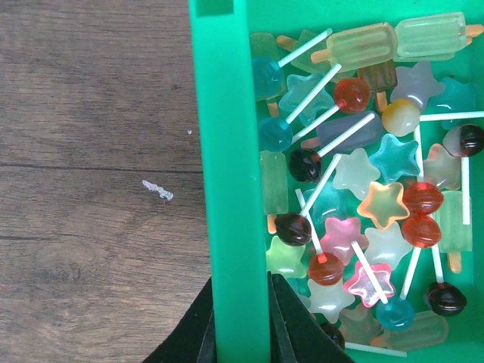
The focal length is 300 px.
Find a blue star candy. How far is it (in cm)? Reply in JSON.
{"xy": [394, 158], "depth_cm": 12.3}
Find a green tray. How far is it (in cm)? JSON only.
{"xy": [222, 23], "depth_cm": 5.6}
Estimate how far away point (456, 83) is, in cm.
12.2
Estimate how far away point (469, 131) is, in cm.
11.9
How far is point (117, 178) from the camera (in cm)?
13.0
